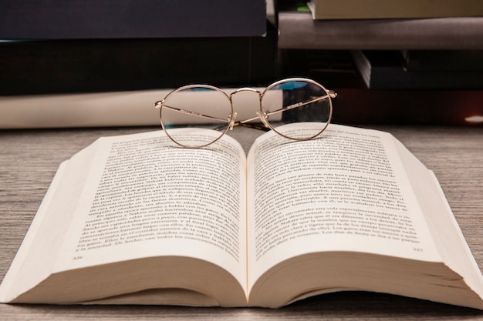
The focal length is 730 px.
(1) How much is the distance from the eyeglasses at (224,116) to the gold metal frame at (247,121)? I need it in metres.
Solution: 0.020
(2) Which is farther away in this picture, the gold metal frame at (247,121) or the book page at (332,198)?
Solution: gold metal frame
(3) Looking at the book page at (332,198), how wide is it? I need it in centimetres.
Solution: 10.9
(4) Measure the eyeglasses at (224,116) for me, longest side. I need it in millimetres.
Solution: 128
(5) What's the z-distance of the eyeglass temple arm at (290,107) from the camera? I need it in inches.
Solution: 21.4
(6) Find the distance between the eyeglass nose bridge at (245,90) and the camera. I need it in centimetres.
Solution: 53.2
